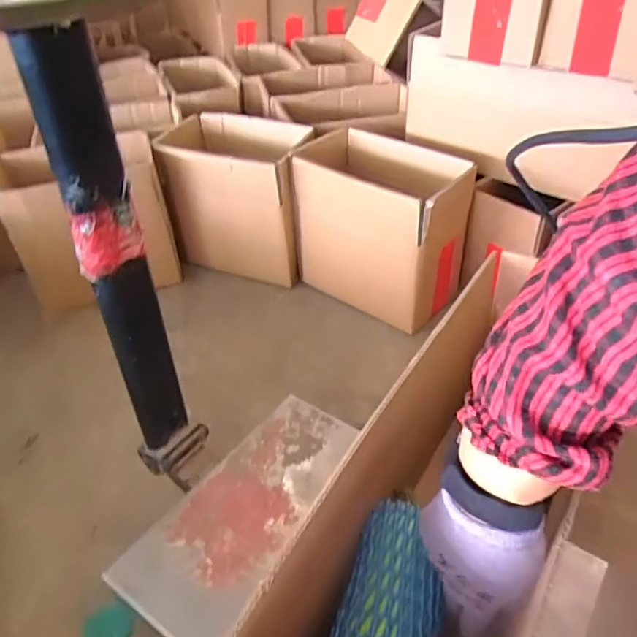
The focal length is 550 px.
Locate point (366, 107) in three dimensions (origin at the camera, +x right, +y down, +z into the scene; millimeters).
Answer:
(96, -423, 1112)

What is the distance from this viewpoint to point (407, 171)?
91.9 centimetres

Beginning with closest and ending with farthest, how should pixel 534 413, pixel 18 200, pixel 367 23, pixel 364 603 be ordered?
1. pixel 534 413
2. pixel 364 603
3. pixel 18 200
4. pixel 367 23

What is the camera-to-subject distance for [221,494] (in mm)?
601

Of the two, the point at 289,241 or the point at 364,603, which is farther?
the point at 289,241

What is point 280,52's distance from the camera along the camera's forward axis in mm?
1400

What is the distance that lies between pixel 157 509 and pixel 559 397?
21.31 inches

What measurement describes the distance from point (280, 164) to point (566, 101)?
41.8cm

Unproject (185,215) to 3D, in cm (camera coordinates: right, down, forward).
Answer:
(-25.2, -19.4, 105.0)

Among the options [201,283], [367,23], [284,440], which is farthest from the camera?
[367,23]

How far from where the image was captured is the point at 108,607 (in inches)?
23.73

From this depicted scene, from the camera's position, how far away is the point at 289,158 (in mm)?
890

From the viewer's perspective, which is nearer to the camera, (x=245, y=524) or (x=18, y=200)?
(x=245, y=524)

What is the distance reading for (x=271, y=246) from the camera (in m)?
0.98

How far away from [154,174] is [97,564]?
62.8 centimetres

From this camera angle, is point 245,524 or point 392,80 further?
point 392,80

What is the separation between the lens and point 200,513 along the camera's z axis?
1.921 feet

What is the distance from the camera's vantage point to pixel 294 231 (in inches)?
37.49

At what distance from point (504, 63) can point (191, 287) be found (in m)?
0.64

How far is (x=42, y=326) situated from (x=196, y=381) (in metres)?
0.32

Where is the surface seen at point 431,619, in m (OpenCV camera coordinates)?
(0.084, 0.224, 0.414)

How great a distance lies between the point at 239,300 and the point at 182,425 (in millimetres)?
412

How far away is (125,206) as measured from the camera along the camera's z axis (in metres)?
0.49
